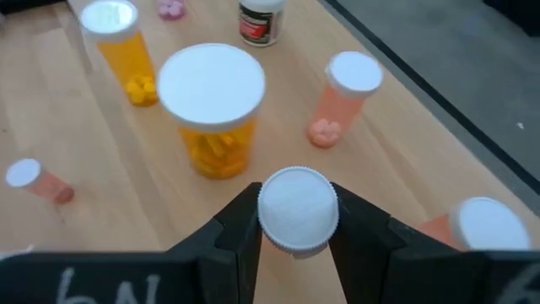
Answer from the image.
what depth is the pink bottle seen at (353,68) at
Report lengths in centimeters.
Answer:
From the lens, the pink bottle seen at (353,68) is about 13.5 centimeters away.
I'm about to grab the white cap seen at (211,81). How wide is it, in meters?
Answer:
The width across the white cap seen at (211,81) works out to 0.043 meters.
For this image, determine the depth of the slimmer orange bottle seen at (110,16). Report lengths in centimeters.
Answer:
The estimated depth of the slimmer orange bottle seen at (110,16) from the camera is 13.3 centimeters.
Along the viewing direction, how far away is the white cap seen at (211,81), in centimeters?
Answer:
The distance from the camera to the white cap seen at (211,81) is 11.5 centimeters.
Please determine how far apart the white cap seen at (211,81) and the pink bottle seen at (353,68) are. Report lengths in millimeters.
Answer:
The straight-line distance between the white cap seen at (211,81) and the pink bottle seen at (353,68) is 69 millimeters.
